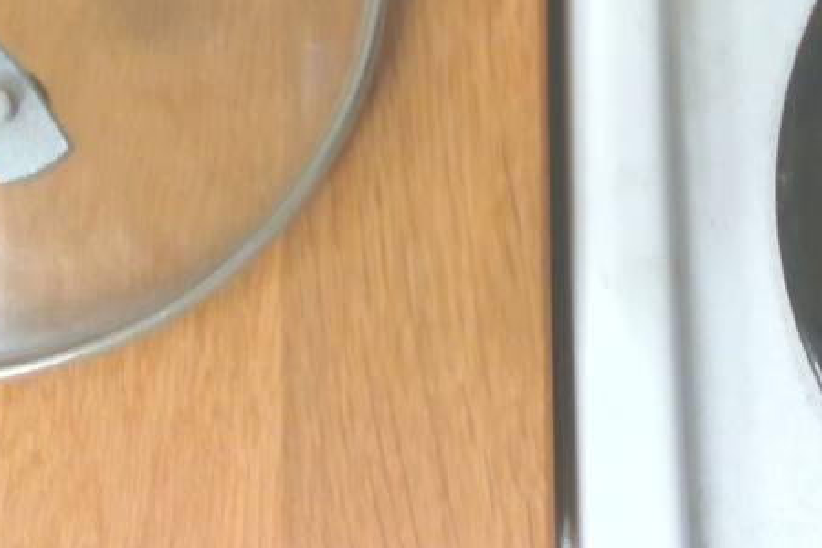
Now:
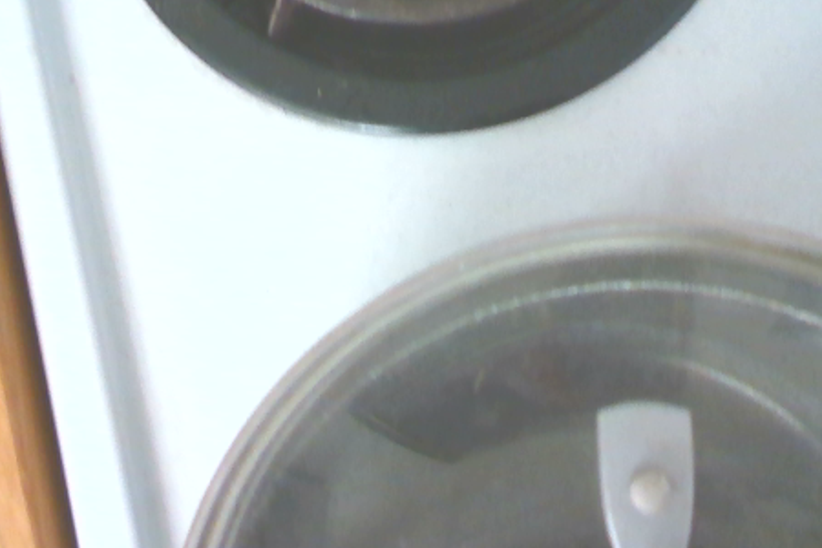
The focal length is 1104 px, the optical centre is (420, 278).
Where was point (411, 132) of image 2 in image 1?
out of view
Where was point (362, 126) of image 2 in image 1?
out of view
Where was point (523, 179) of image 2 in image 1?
out of view
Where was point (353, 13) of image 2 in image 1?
out of view
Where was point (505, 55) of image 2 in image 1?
out of view
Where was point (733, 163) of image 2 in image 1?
out of view
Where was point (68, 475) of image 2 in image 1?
out of view
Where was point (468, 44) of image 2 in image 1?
out of view
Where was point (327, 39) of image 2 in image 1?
out of view
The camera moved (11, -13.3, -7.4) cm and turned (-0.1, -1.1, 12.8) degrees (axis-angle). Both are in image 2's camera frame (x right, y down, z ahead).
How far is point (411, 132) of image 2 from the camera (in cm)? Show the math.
Same point in image 1: out of view, so can't triangulate
Depth ≈ 29.2 cm
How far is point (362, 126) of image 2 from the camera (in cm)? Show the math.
Same point in image 1: out of view, so can't triangulate
Depth ≈ 29.2 cm
